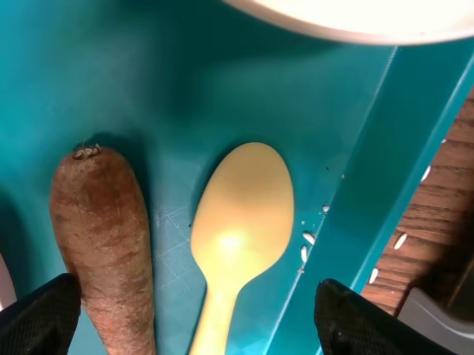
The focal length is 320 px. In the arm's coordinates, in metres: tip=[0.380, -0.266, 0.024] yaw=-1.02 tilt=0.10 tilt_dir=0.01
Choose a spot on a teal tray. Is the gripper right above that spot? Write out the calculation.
Teal tray: at (168, 79)
Where the gripper would land: (193, 257)
Gap right in the picture: about -0.007 m
Gap up in the picture: about 0.059 m
Picture right, in the arm's axes = (cos(yaw), sin(yaw)) = (cos(-1.02), sin(-1.02)) = (0.523, -0.852)
Picture up, in the arm's axes = (-sin(yaw), cos(yaw)) = (0.852, 0.523)
Move = gap right * picture right + gap up * picture up = -0.007 * (0.523, -0.852) + 0.059 * (0.852, 0.523) = (0.047, 0.037) m
Target = tip + move = (0.380, -0.266) + (0.047, 0.037) = (0.427, -0.229) m
Length of the move = sqrt(0.047^2 + 0.037^2) = 0.060 m
Lined up (within 0.02 m)? 0.060 >= 0.02, so no
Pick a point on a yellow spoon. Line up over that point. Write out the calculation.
Yellow spoon: at (244, 215)
Where the gripper would land: (193, 257)
Gap right in the picture: about 0.017 m
Gap up in the picture: about 0.018 m
Picture right, in the arm's axes = (cos(yaw), sin(yaw)) = (cos(-1.02), sin(-1.02)) = (0.523, -0.852)
Picture up, in the arm's axes = (-sin(yaw), cos(yaw)) = (0.852, 0.523)
Move = gap right * picture right + gap up * picture up = 0.017 * (0.523, -0.852) + 0.018 * (0.852, 0.523) = (0.024, -0.005) m
Target = tip + move = (0.380, -0.266) + (0.024, -0.005) = (0.404, -0.271) m
Length of the move = sqrt(0.024^2 + (-0.005)^2) = 0.025 m
Lined up before the move (within 0.02 m)? 0.025 >= 0.02, so no
